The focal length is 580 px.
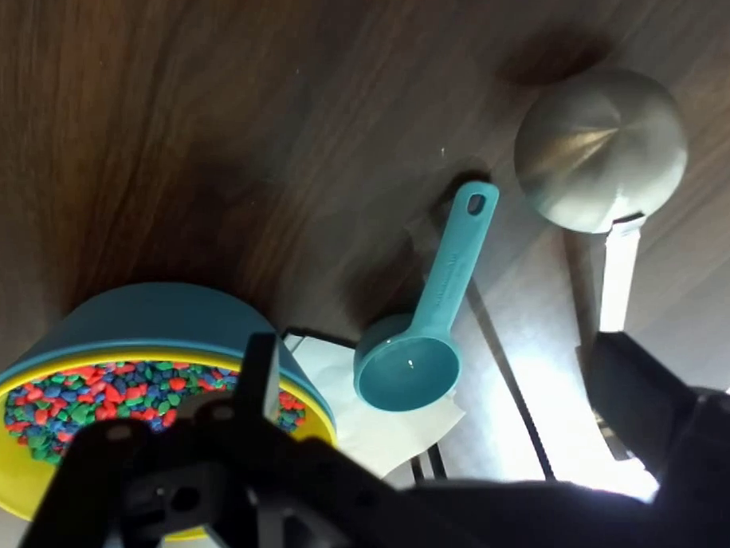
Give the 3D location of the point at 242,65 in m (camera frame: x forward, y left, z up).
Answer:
(0.224, 0.047, 0.081)

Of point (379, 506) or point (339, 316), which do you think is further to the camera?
point (339, 316)

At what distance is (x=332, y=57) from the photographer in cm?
22.8

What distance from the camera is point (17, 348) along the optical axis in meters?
0.319

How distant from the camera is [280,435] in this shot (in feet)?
0.333

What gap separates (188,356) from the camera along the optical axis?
23.7 centimetres

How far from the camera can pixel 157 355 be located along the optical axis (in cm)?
23.3

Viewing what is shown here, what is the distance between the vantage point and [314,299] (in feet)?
1.072

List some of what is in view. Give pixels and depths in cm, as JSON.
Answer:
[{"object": "teal measuring cup", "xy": [410, 367], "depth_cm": 34.2}, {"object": "round silver metal scoop", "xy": [602, 150], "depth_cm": 22.6}]

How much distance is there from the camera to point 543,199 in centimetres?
24.7

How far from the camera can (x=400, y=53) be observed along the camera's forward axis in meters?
0.231

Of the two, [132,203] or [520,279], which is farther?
[520,279]

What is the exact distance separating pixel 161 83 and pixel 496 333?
250mm

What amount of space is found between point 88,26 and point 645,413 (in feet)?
0.699

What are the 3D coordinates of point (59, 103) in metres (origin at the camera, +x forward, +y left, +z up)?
(0.222, 0.120, 0.067)

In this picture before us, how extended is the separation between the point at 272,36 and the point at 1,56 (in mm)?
99

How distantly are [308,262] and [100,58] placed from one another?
13.8 cm

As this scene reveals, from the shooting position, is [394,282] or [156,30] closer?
[156,30]
